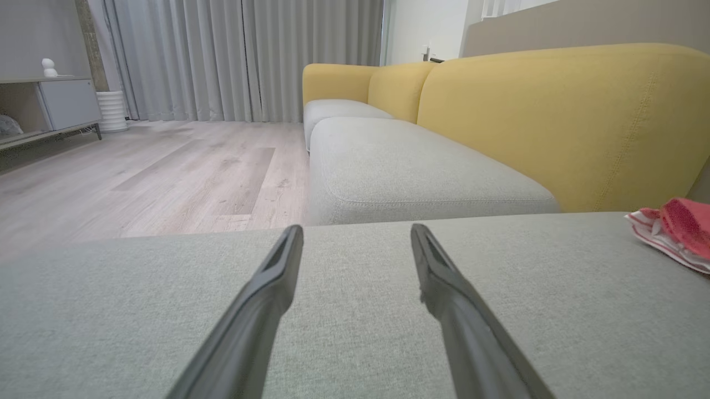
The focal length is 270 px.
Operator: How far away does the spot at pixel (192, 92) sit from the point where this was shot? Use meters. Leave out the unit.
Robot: 3.08
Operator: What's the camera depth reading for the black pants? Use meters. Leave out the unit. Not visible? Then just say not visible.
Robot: not visible
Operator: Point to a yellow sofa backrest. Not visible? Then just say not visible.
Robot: (555, 122)
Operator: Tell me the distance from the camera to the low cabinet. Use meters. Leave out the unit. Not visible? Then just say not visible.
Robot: 1.77
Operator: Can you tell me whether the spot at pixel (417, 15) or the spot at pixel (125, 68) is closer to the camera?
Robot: spot at pixel (417, 15)
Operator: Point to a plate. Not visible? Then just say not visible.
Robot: not visible
